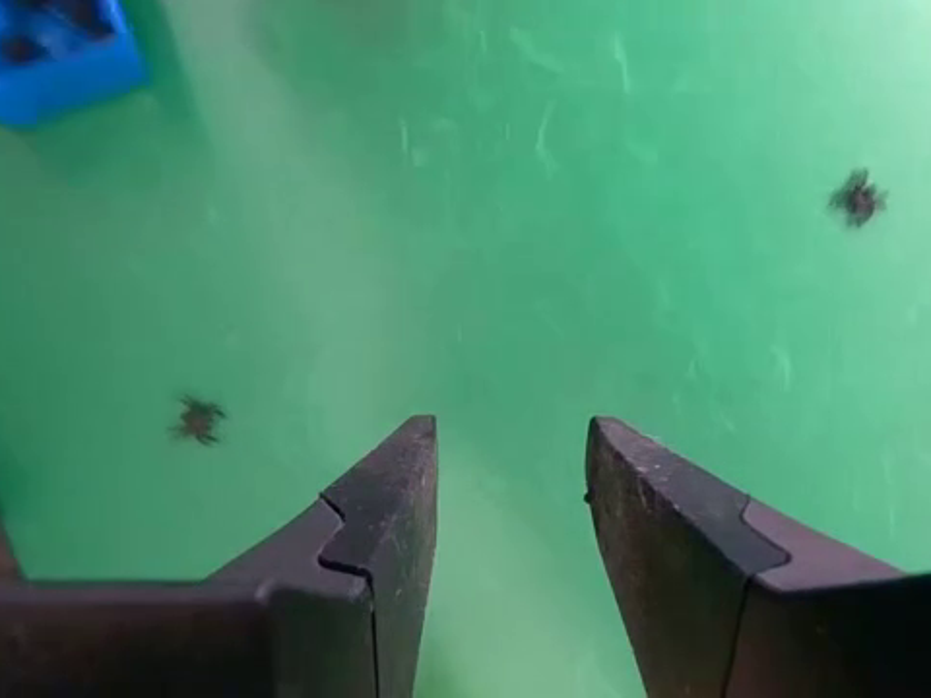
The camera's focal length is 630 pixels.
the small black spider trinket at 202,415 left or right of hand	left
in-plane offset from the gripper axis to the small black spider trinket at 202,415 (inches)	left 6.6, down 4.3
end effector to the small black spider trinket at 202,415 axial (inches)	9.2
